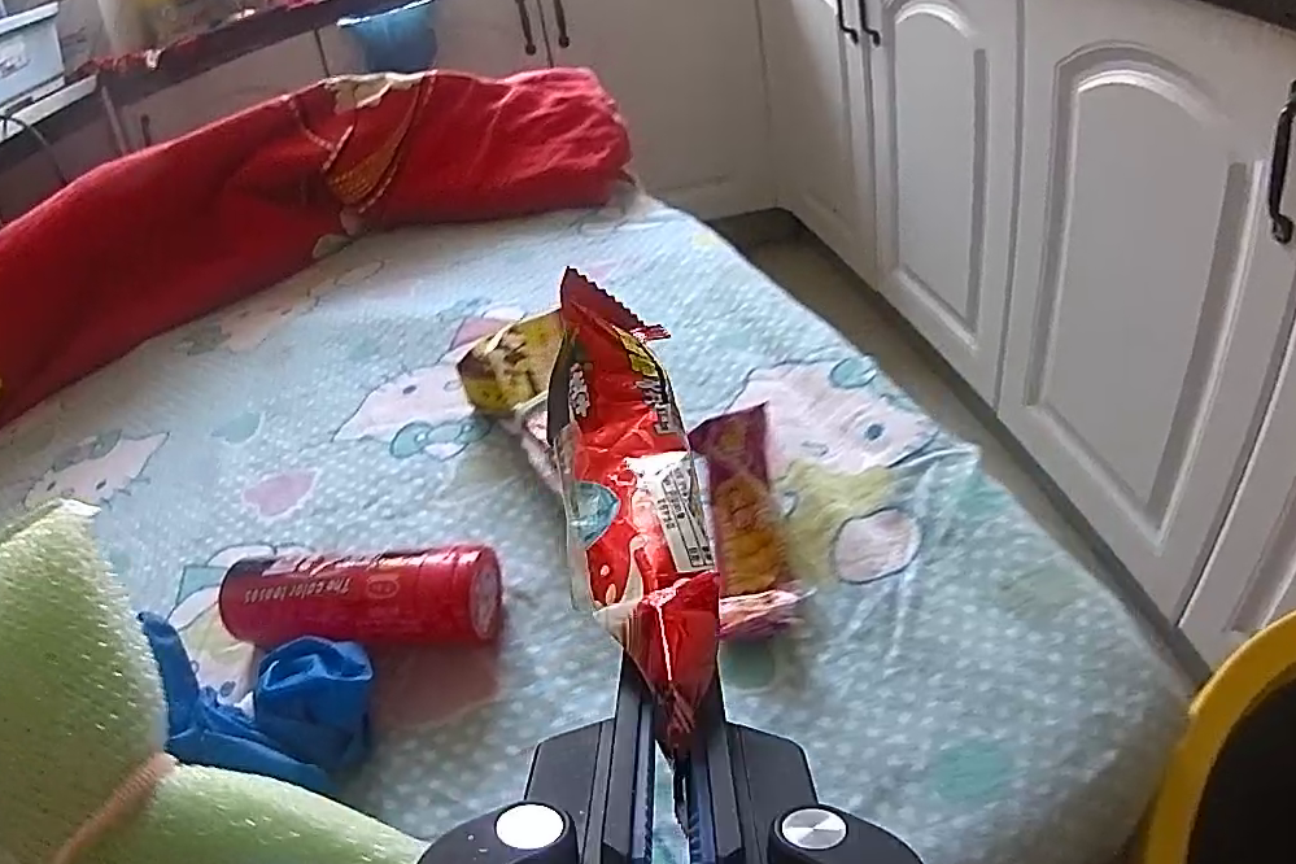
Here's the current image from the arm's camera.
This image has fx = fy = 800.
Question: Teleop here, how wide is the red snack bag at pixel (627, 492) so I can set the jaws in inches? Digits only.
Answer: 1.0

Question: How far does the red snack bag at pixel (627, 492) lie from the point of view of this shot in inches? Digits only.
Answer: 5.3

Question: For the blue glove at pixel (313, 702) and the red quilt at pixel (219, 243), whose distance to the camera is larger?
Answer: red quilt

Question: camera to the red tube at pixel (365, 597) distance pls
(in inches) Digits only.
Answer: 8.6

